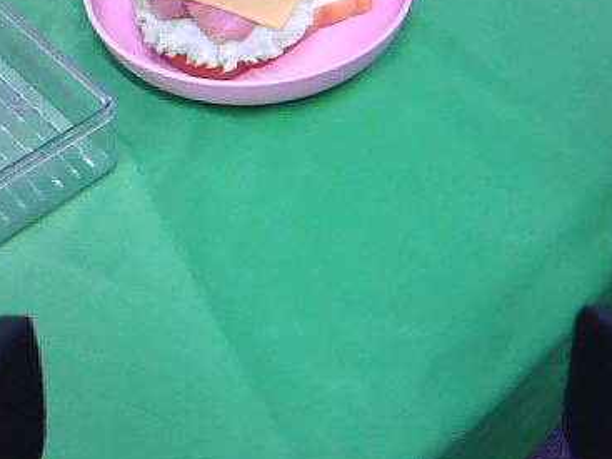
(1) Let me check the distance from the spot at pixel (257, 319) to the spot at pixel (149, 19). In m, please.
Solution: Somewhere around 0.207 m.
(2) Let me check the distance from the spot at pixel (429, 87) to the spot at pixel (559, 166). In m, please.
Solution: Somewhere around 0.091 m.
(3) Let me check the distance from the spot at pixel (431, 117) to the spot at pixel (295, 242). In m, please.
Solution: Somewhere around 0.119 m.
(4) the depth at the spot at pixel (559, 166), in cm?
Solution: It's roughly 46.2 cm from the lens.
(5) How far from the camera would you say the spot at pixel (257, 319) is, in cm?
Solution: Roughly 40.6 cm.
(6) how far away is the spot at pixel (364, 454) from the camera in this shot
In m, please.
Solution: Around 0.372 m.
